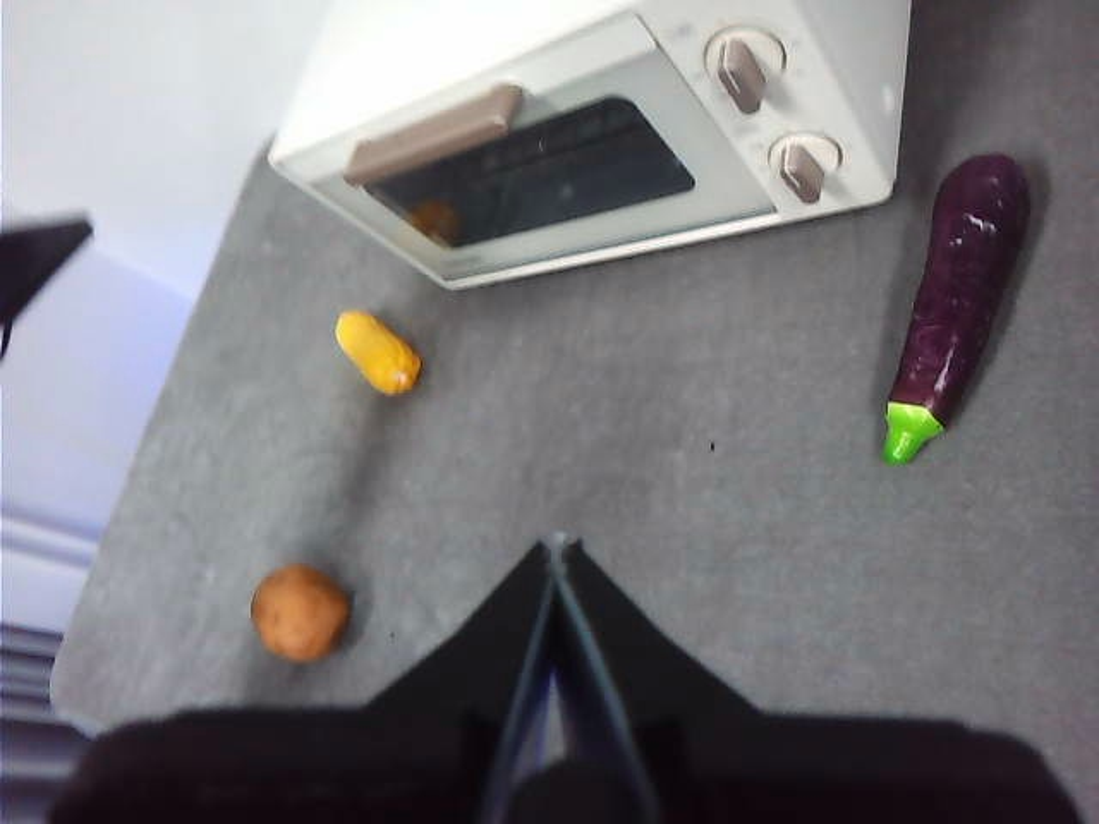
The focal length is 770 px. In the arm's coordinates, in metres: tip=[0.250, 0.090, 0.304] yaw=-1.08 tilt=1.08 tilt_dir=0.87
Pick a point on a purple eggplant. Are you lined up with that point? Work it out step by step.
Purple eggplant: pixel (983, 205)
Spot straight below the gripper: (938, 783)
Gap right in the picture ≈ 0.093 m
Gap up in the picture ≈ 0.246 m
Picture right, in the arm's axes = (cos(yaw), sin(yaw)) = (cos(-1.08), sin(-1.08)) = (0.471, -0.882)
Picture up, in the arm's axes = (-sin(yaw), cos(yaw)) = (0.882, 0.471)
Move = gap right · picture right + gap up · picture up = 0.093 · (0.471, -0.882) + 0.246 · (0.882, 0.471) = (0.261, 0.034) m
Target = tip + move = (0.250, 0.090) + (0.261, 0.034) = (0.511, 0.124) m
Length of the move = √(0.261² + 0.034²) = 0.263 m
Lined up (within 0.02 m)? 0.263 ≥ 0.02, so no
